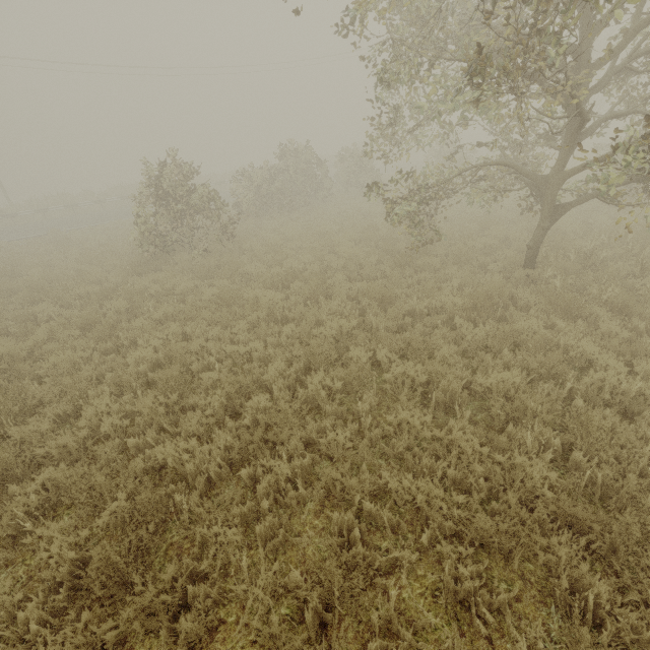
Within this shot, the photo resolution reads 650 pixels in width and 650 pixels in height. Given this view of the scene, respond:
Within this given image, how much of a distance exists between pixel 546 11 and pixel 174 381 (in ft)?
24.7

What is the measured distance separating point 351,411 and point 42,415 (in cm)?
513

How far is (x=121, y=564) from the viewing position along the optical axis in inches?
120

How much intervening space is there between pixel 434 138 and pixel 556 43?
453 cm

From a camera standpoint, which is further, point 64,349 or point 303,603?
point 64,349

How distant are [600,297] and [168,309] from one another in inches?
378

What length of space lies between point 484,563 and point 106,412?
550 cm

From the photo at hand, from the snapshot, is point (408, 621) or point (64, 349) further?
point (64, 349)

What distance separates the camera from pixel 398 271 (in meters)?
9.12

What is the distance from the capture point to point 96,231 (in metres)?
18.2

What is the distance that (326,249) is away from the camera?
11.8 meters

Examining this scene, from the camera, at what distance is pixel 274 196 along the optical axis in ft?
59.8

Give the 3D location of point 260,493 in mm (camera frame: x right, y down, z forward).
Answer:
(-775, 2020, 3906)

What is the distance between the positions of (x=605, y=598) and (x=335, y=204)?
1704 cm

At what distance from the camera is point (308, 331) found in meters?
6.82

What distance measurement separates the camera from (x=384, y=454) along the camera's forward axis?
442cm

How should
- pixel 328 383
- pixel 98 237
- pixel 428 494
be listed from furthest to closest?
pixel 98 237, pixel 328 383, pixel 428 494

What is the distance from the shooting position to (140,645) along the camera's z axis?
9.66 feet

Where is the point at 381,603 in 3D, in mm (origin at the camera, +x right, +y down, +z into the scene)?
(525, 2599, 3029)

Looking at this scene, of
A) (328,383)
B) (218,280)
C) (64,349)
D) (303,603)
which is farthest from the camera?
(218,280)

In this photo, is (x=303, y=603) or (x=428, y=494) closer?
(x=303, y=603)

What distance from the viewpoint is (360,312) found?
25.5 ft

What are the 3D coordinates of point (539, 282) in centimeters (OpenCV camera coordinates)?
(518, -102, 784)
